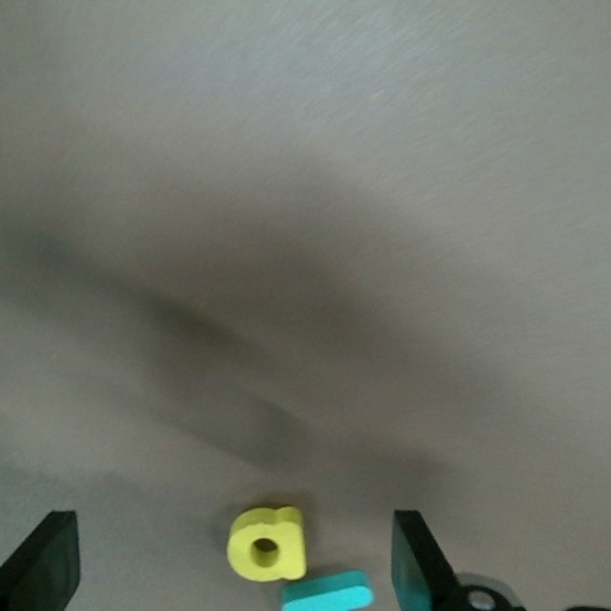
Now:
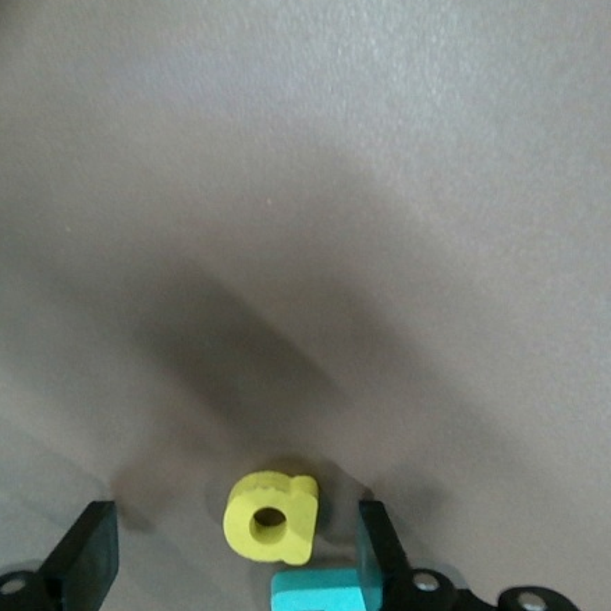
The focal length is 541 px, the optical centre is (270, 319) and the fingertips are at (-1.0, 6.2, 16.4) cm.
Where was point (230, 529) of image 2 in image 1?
[233, 558]
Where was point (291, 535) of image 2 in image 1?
[285, 557]
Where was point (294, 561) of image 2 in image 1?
[293, 576]
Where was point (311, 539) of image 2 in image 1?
[302, 557]
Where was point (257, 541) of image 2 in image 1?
[259, 565]
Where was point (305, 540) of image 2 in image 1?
[297, 560]
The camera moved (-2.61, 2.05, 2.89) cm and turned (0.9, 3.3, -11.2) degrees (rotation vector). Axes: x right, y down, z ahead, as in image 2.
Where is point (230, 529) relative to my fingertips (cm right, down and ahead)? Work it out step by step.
Match in image 1: (233, 558)
Lens distortion: small
Corrected for the turn = (233, 558) rotated by (-0.9, -3.3, 11.2) degrees = (154, 555)
Parallax in x = 154 - 230 = -76 px
Pixels from centre = 154 - 270 = -116 px
Depth = (focal length * move right - pixels from centre * move ahead) / parallax = (541 * (-2.61) - (-116) * 2.89) / (-76) = (-1412.01 - (-335.24)) / (-76) = -1076.77 / (-76) = 14.2 cm
Right of the camera = (x - centre x) * depth / focal length = (230 - 270) * 14.2 / 541 = -1.0 cm
Down from the camera = (y - centre y) * depth / focal length = (529 - 319) * 14.2 / 541 = 5.5 cm
From the fingertips = (right, down, depth) - fingertips = (-1.0, 5.5, 14.2) - (-1.0, 6.2, 16.4) = (0.0, -0.7, -2.2) cm
Between the fingers? yes
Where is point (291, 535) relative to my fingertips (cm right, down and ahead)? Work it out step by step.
Match in image 1: (285, 557)
Lens distortion: small
Corrected for the turn = (285, 557) rotated by (-0.9, -3.3, 11.2) degrees = (206, 563)
Parallax in x = 206 - 291 = -85 px
Pixels from centre = 206 - 270 = -64 px
Depth = (focal length * move right - pixels from centre * move ahead) / parallax = (541 * (-2.61) - (-64) * 2.89) / (-85) = (-1412.01 - (-184.96)) / (-85) = -1227.05 / (-85) = 14.4 cm
Right of the camera = (x - centre x) * depth / focal length = (291 - 270) * 14.4 / 541 = 0.6 cm
Down from the camera = (y - centre y) * depth / focal length = (535 - 319) * 14.4 / 541 = 5.7 cm
From the fingertips = (right, down, depth) - fingertips = (0.6, 5.7, 14.4) - (-1.0, 6.2, 16.4) = (1.6, -0.5, -2.0) cm
Between the fingers? yes
